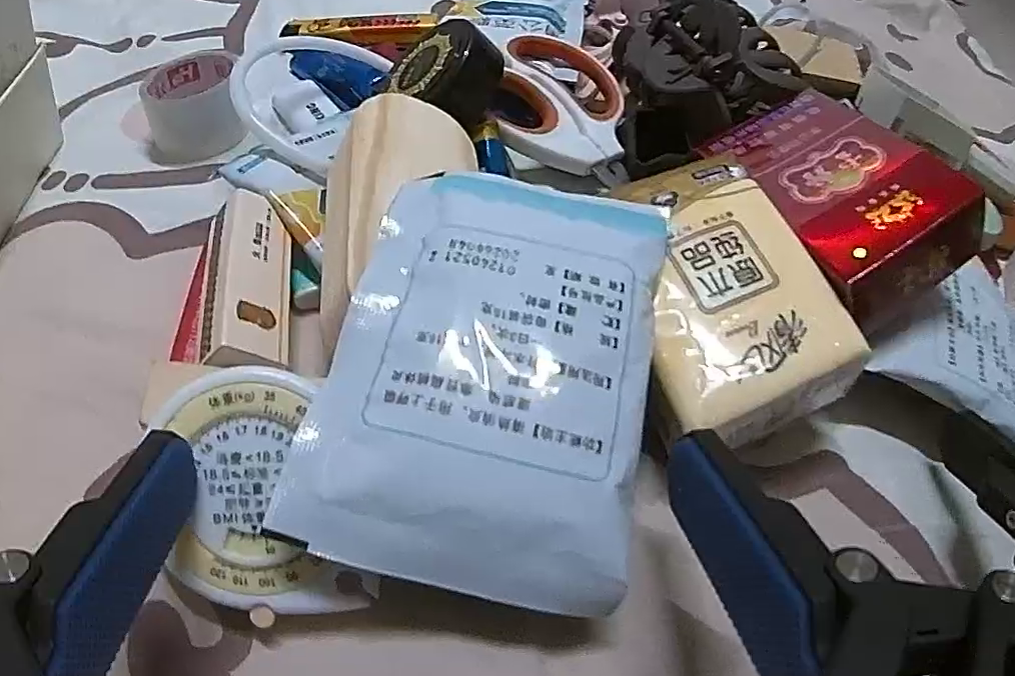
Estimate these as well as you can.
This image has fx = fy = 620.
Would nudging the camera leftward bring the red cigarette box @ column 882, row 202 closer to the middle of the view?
no
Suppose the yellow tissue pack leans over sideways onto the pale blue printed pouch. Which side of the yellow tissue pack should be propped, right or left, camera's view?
left
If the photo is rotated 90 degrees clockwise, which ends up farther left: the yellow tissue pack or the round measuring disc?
the round measuring disc
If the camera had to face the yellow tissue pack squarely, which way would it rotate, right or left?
right
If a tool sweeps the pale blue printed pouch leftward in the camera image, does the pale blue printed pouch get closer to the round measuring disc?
yes
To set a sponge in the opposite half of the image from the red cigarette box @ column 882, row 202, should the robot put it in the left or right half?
left
